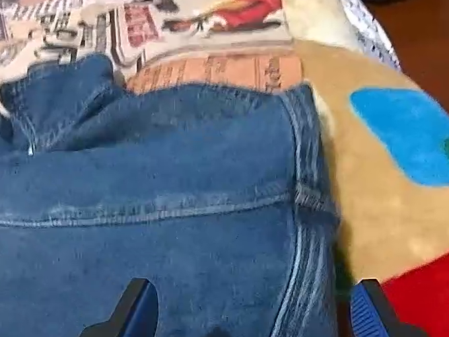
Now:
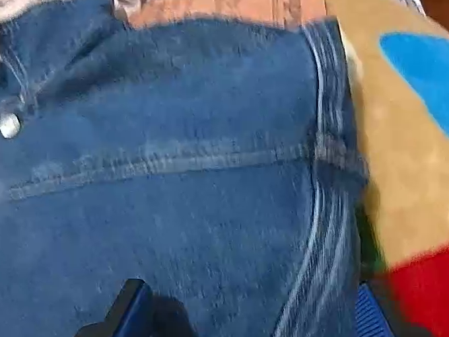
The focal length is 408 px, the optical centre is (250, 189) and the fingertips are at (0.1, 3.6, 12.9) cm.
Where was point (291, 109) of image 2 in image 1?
[274, 164]
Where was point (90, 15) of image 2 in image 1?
[94, 81]
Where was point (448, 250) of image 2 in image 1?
[409, 273]
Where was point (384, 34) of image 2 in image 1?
[354, 91]
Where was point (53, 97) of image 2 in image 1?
[63, 153]
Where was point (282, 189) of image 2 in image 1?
[270, 227]
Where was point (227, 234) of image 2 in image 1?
[225, 263]
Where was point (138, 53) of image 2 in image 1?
[140, 116]
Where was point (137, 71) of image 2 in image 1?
[139, 132]
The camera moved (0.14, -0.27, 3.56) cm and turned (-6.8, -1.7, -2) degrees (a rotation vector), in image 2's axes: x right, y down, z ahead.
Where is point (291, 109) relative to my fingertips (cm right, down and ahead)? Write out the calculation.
In image 1: (274, 164)
Lens distortion: small
With the camera's turn undone = (274, 164) rotated by (6.8, 1.7, 2) degrees = (288, 116)
Shift in y = 116 − 109 = 7 px, too small to triangulate
Depth ≈ 16.3 cm
Right of the camera = (x − centre x) × depth / focal length = (291 − 250) × 16.3 / 408 = 1.6 cm
Down from the camera = (y − centre y) × depth / focal length = (109 − 189) × 16.3 / 408 = -3.2 cm
From the fingertips = (right, down, depth) − fingertips = (1.6, -3.2, 16.3) − (0.1, 3.6, 12.9) = (1.5, -6.8, 3.4) cm
Between the fingers? no
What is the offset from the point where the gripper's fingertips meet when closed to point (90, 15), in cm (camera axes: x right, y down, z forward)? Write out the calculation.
In image 1: (94, 81)
Lens distortion: too large to triangulate
Depth ≈ 25.2 cm
Right of the camera ≈ -11.3 cm
Down from the camera ≈ -12.2 cm
From the fingertips = (right, down, depth) − fingertips = (-11.3, -12.2, 25.2) − (0.1, 3.6, 12.9) = (-11.4, -15.8, 12.3) cm
Between the fingers? no
